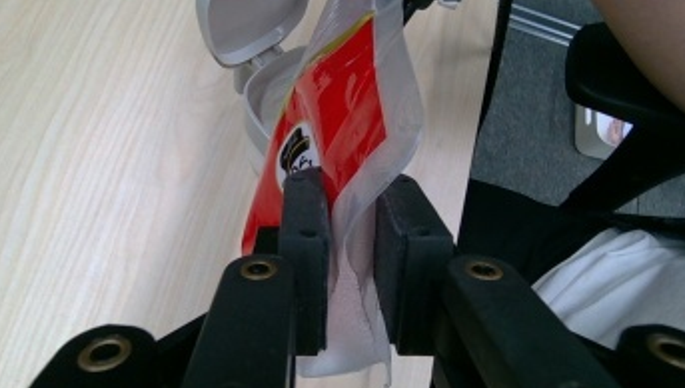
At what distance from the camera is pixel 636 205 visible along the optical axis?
1.13 metres

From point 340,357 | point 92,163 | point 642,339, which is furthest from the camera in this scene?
point 92,163

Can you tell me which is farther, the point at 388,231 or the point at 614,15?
the point at 614,15

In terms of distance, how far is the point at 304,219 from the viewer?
0.09 metres

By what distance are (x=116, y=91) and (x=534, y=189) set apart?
1.01 metres

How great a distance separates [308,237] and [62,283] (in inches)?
12.80

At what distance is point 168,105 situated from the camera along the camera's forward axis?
38.1 cm

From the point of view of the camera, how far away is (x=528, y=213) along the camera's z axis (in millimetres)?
490

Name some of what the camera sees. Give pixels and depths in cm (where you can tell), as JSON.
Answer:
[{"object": "pouch", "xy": [346, 117]}, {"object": "container", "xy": [260, 91], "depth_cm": 29.2}]

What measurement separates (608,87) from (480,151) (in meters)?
0.75

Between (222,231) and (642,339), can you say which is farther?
(222,231)

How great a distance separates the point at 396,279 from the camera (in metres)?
0.09

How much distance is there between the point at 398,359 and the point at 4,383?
29.4cm

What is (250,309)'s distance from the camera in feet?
0.22

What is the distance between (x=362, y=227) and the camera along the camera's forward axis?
100 mm

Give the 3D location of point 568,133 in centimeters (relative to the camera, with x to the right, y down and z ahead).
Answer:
(59.9, -16.1, 118.8)

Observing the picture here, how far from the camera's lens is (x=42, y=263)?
32.5 centimetres

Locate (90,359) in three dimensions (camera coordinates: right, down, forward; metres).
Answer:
(-0.035, 0.023, 0.057)
